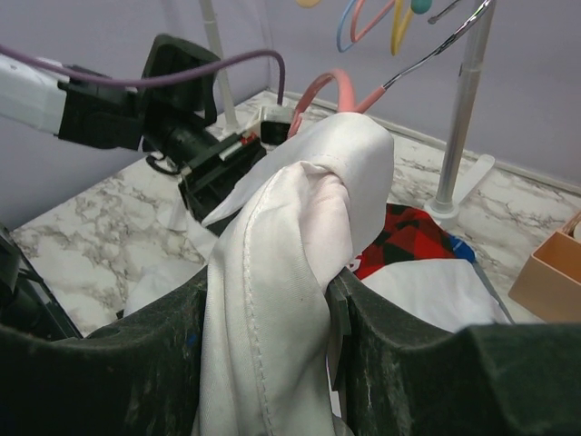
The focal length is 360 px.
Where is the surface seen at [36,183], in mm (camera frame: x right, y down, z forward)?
(-523, -73, 723)

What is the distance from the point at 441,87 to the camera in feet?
2.353

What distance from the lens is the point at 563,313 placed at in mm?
433

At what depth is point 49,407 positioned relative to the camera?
0.043 meters

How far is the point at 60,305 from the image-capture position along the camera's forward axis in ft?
1.812

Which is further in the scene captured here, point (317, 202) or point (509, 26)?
point (509, 26)

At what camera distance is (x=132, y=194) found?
733 millimetres

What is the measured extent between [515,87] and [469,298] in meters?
0.471

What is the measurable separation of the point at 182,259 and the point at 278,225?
20.75 inches

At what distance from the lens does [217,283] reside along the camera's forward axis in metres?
0.107

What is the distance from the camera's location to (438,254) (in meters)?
0.406

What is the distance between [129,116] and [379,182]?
300mm

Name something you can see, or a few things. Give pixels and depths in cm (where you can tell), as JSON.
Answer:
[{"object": "hanger", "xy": [346, 94]}, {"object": "shirt", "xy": [282, 236], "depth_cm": 10.2}]

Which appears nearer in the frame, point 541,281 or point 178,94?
point 178,94

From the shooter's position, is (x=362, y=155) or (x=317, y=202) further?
(x=362, y=155)

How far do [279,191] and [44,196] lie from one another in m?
0.815

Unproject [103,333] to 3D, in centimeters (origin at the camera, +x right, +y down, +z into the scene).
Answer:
(-3.8, 2.3, 7.1)

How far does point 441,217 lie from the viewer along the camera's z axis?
0.575m
